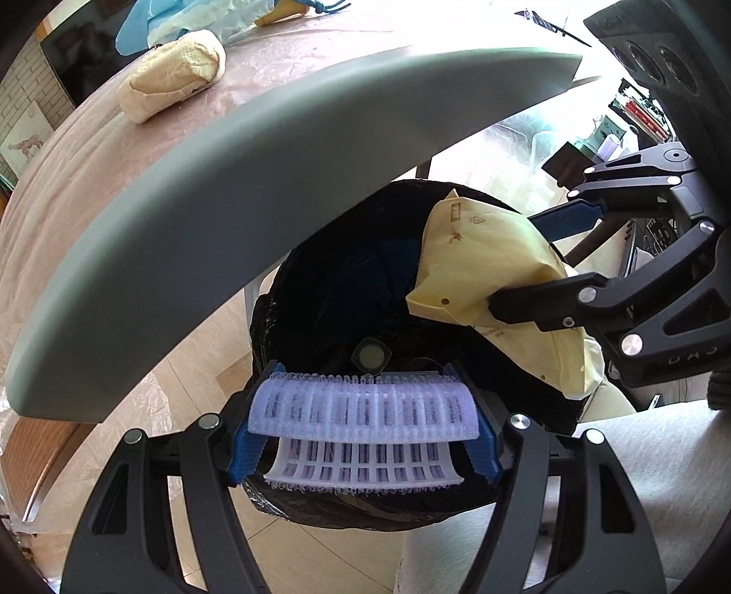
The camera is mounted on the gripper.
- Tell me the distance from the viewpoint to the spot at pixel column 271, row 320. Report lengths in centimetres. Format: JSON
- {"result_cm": 17.0}
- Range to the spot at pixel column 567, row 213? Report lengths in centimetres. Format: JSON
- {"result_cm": 11.0}
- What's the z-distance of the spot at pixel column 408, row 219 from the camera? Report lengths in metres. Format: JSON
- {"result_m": 0.221}
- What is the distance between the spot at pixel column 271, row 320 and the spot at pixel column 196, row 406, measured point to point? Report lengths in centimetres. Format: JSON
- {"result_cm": 82.7}
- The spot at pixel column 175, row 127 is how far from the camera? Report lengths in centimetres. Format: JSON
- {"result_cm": 7.0}
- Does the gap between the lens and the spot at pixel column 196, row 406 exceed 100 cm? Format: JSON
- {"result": false}
